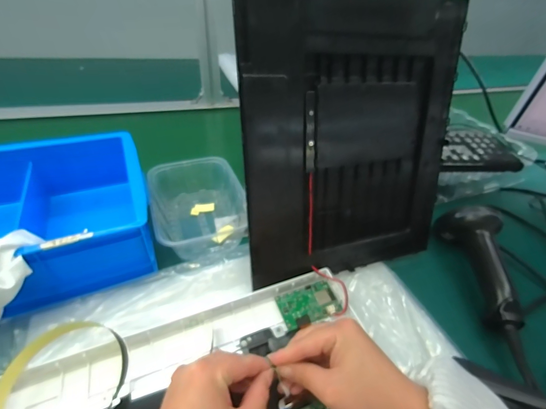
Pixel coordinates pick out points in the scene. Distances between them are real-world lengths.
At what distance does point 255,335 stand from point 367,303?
0.129 metres

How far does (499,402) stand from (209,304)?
264 mm

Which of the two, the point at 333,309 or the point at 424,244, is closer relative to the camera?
the point at 333,309

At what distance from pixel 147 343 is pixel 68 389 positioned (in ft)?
0.202

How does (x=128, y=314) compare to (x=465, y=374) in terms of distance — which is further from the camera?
(x=128, y=314)

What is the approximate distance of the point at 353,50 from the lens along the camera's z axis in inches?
10.32

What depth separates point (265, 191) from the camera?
0.276 metres

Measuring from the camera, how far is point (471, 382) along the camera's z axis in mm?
203

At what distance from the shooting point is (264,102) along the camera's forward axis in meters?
0.251

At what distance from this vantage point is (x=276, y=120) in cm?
26.0

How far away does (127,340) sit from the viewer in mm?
273

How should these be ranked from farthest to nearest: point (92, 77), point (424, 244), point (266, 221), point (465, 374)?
1. point (92, 77)
2. point (424, 244)
3. point (266, 221)
4. point (465, 374)

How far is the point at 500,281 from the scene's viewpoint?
318mm

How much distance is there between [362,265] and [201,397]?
0.245 meters

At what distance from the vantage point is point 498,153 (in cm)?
45.5

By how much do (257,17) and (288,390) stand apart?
294 millimetres

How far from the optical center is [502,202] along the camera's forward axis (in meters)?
0.506

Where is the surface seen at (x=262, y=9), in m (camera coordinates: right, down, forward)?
(-0.007, -0.149, 0.222)

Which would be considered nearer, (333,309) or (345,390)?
(345,390)

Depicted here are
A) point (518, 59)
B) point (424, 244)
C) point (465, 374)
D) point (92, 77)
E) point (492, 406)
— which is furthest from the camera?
point (92, 77)

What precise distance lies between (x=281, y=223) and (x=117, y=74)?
4.767 ft

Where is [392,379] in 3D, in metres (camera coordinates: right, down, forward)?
(0.083, 0.120, 0.200)

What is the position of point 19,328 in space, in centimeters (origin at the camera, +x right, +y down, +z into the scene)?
(-22.7, 11.2, 28.5)
